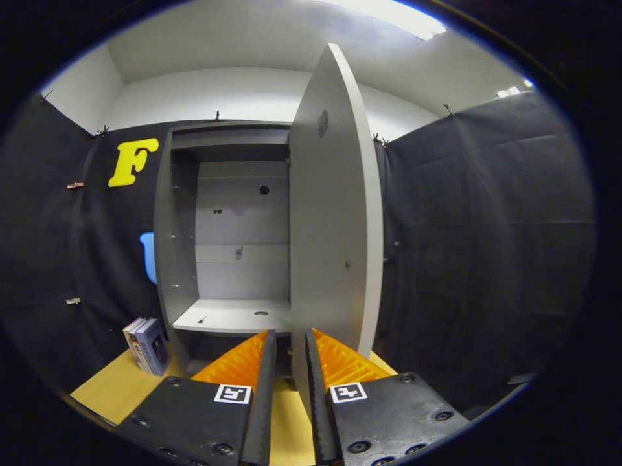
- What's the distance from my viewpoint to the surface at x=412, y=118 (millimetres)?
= 1301
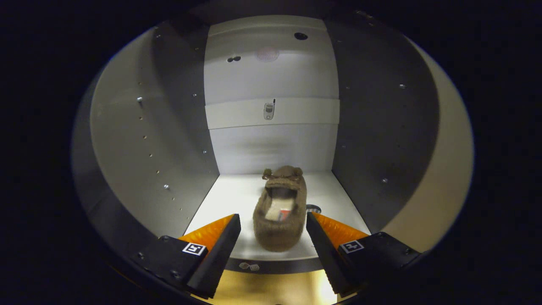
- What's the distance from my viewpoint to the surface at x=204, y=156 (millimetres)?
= 314
